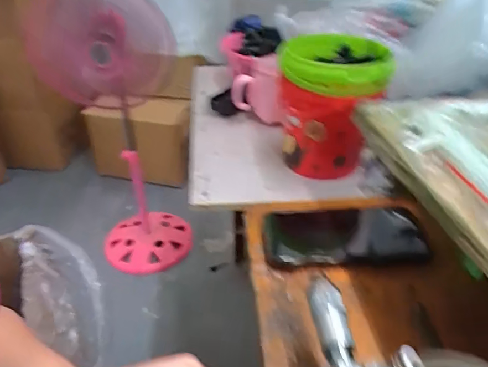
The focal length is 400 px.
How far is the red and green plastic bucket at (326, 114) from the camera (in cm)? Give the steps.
Endpoints: (333, 33), (333, 179)
Real span ≈ 18.9 cm
Apparent span = 179 - 33 = 146 px
Distance = focal length · real span / apparent span = 400 · 18.9 / 146 = 51.8 cm
